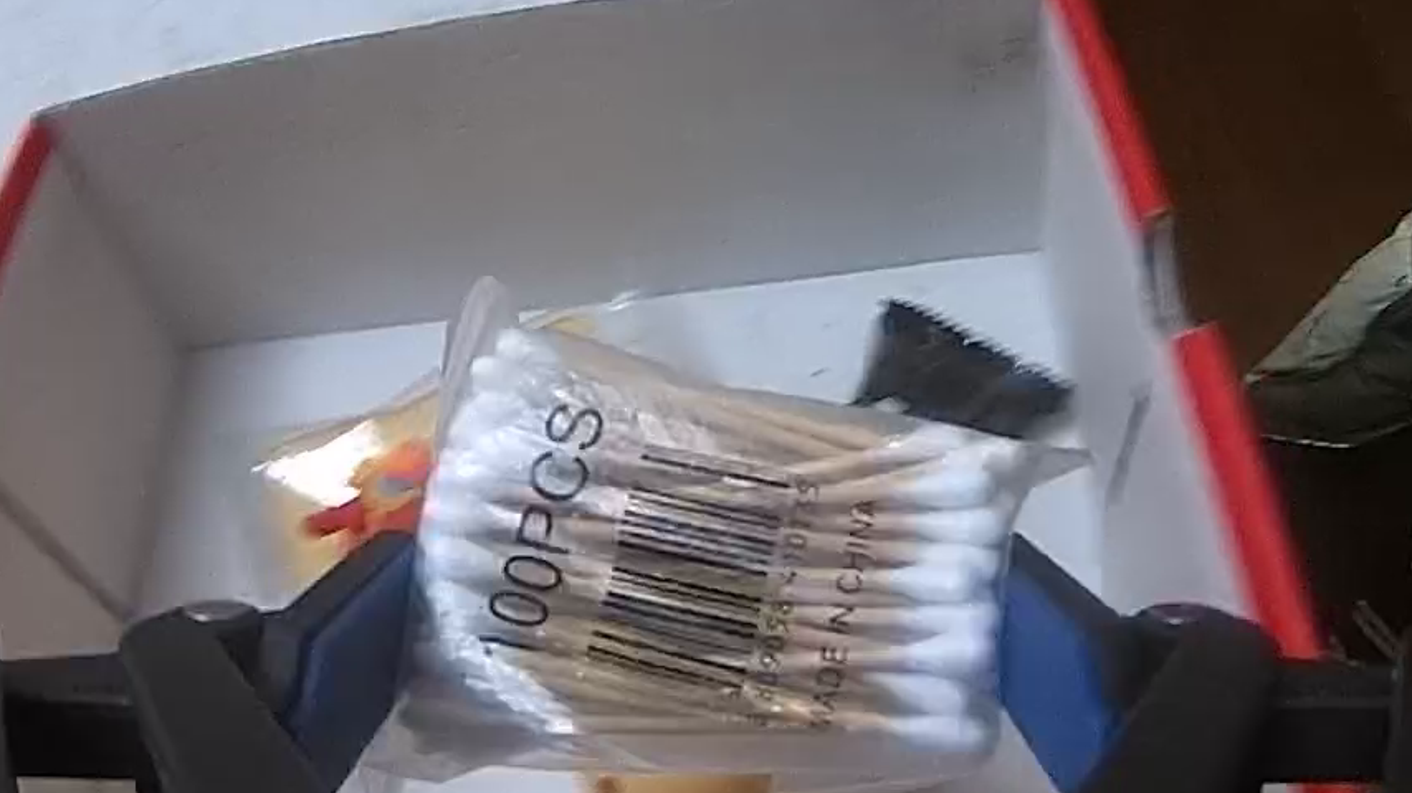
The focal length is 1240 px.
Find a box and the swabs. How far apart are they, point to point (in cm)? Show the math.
Box: at (567, 114), depth ~ 31.7 cm
Swabs: at (733, 562), depth ~ 13.0 cm
Difference across the image ~ 8.2 cm
Depth difference = 31.7 - 13.0 = 18.7 cm
Total distance = sqrt(difference across the image**2 + depth difference**2) = sqrt(8.2**2 + 18.7**2) = 20.4 cm
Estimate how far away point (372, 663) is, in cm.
11.4
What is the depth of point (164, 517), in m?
0.338
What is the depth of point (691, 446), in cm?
13.8
